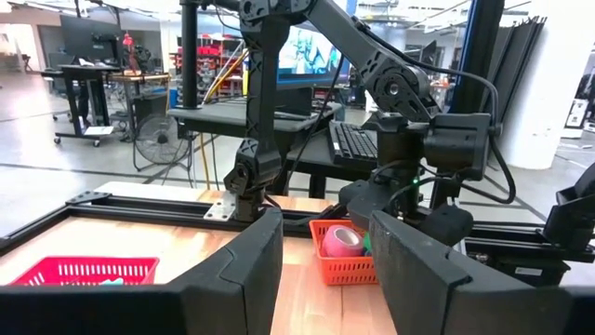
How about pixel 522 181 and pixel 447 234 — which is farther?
pixel 522 181

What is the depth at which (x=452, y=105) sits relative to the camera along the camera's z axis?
1.548ft

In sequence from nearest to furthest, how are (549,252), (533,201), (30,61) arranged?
(549,252), (533,201), (30,61)

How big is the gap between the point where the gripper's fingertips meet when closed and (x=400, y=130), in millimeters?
298

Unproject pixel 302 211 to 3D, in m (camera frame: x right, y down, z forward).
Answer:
(0.005, 0.087, 0.636)

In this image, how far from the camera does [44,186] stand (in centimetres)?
254.2

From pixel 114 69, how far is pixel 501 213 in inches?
176.36

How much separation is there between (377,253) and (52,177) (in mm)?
3498

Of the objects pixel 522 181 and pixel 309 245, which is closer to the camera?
pixel 309 245

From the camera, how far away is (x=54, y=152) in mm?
3345

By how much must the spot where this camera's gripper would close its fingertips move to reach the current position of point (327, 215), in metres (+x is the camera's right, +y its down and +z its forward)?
(0.040, 0.063, 0.441)

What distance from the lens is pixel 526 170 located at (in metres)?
3.838

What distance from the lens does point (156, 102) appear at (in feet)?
12.222

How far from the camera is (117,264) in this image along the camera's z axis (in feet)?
1.321

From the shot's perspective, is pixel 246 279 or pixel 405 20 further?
pixel 405 20

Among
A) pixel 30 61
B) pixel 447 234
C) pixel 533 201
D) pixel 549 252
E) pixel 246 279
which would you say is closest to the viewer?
pixel 246 279

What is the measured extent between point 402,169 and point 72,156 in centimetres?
389.3

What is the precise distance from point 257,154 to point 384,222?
43.8 centimetres

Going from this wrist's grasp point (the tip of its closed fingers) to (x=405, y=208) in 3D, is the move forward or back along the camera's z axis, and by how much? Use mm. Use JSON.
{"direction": "forward", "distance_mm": 288}

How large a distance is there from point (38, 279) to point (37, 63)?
5772 millimetres

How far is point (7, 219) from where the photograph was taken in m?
2.045

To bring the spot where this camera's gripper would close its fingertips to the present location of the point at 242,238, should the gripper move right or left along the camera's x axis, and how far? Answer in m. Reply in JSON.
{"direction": "left", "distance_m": 0.026}

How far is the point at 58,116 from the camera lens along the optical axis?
175.51 inches

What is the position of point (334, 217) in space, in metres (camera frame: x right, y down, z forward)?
(0.062, 0.086, 0.554)

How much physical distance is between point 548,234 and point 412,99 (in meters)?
0.454

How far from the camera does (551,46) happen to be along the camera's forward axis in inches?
128.54

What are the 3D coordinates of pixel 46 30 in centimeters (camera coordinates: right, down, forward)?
(-364.8, -201.6, 429.4)
